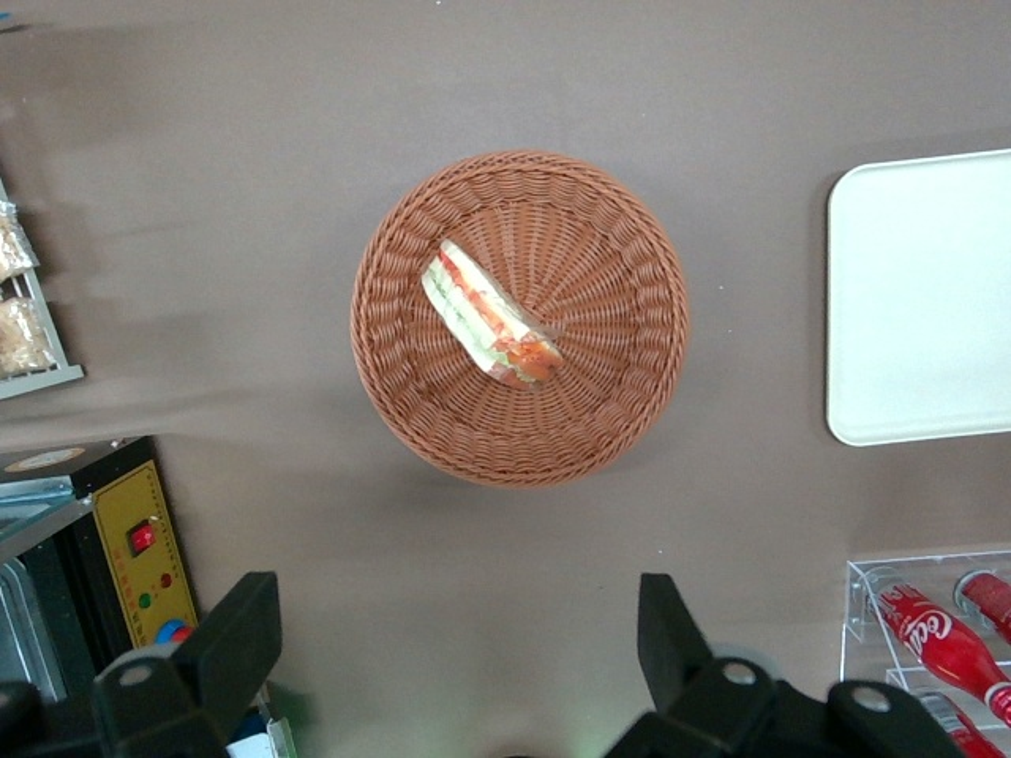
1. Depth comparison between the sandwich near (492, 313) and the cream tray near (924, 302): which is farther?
the cream tray
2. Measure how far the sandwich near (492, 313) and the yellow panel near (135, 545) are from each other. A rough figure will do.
40 cm
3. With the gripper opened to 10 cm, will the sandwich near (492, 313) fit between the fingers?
yes
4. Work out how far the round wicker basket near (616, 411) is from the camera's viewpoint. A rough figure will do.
57 cm
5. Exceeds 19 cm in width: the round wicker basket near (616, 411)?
yes
